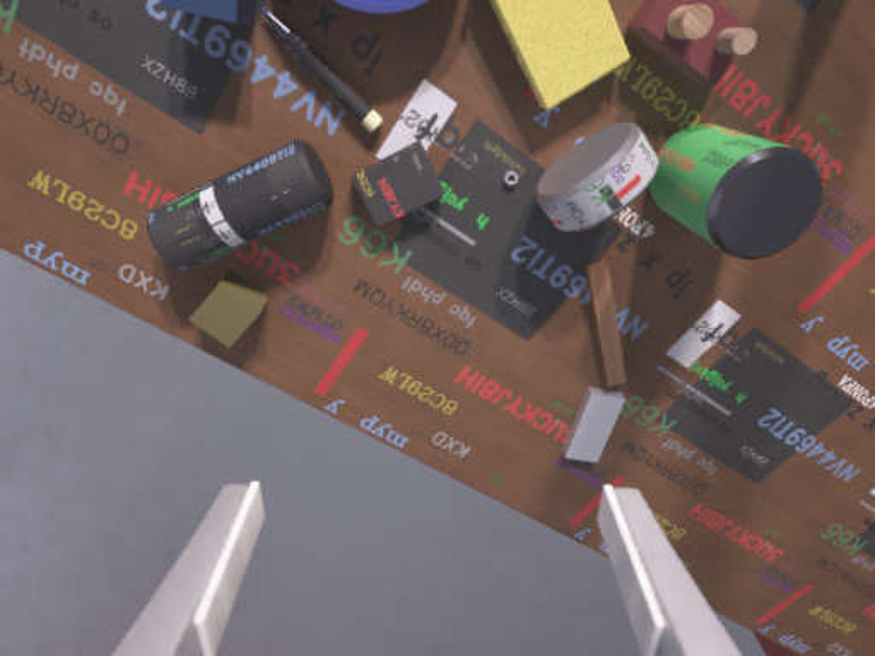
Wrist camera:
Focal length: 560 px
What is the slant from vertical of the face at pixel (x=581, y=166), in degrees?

0°

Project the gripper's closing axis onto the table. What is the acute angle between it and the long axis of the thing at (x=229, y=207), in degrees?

25°

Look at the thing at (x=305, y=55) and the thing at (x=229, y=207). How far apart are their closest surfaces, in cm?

3.8 centimeters

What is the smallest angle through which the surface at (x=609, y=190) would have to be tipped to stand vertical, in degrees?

88°

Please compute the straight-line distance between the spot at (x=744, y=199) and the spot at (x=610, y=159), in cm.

8.6 centimeters

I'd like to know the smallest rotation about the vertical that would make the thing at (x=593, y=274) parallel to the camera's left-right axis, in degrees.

74°

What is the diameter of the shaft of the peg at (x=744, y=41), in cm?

1.5 centimeters

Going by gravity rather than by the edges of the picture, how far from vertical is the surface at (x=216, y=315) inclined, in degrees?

90°

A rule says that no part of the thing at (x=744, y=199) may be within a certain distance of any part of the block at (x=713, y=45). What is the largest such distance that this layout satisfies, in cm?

3.0 centimeters

